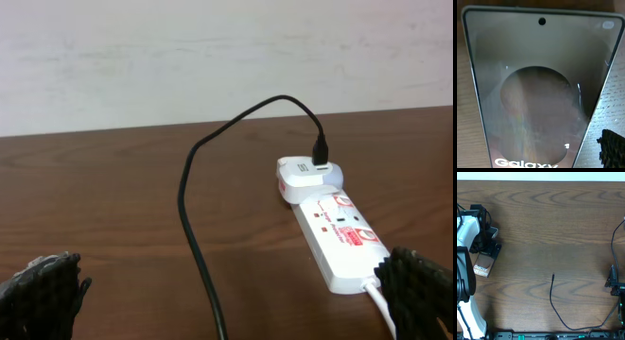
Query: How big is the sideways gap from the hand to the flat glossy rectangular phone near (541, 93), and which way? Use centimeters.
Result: 0.9 centimeters right.
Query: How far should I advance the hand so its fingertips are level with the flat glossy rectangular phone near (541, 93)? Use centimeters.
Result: About 1.3 centimeters.
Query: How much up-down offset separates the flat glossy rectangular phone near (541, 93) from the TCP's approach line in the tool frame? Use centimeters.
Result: 2.4 centimeters up.
